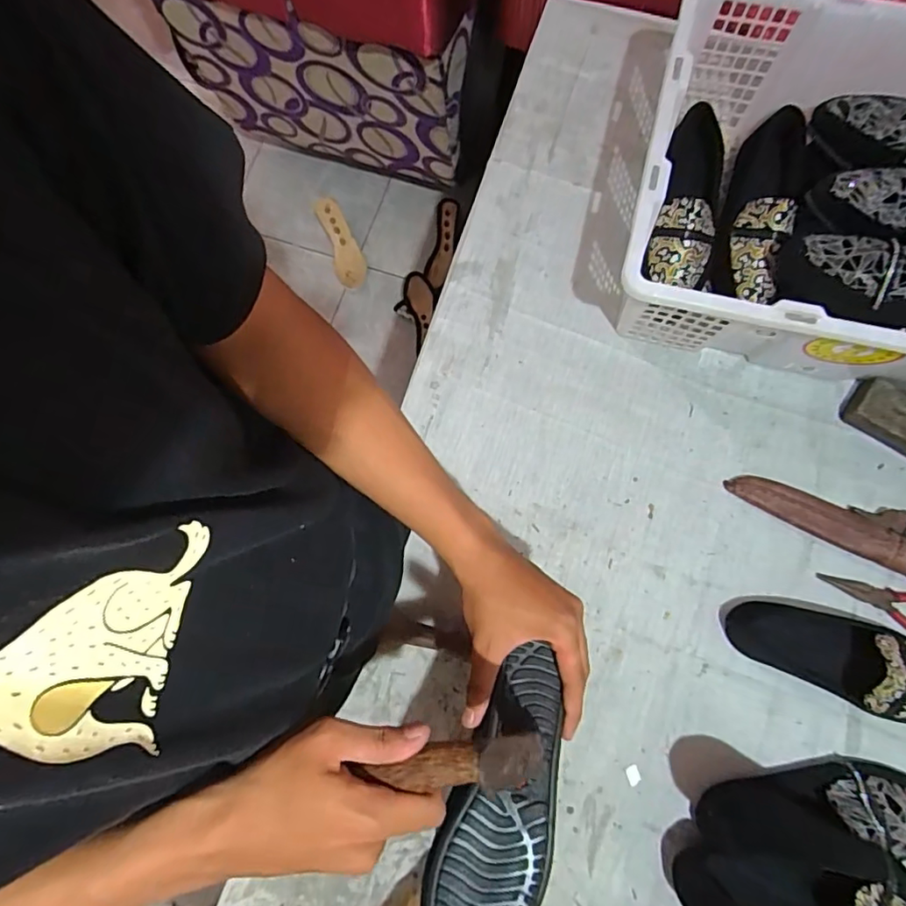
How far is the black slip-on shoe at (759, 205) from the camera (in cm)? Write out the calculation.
Edges: (787, 105), (736, 299)
Actual size parallel to the image plane ≈ 22.7 cm
Size in pixels = √((787 − 736)² + (299 − 105)²) = 201 px
Focal length ≈ 540 px
Distance = focal length × actual size ÷ size in pixels = 540 × 22.7 ÷ 201 = 61.0 cm
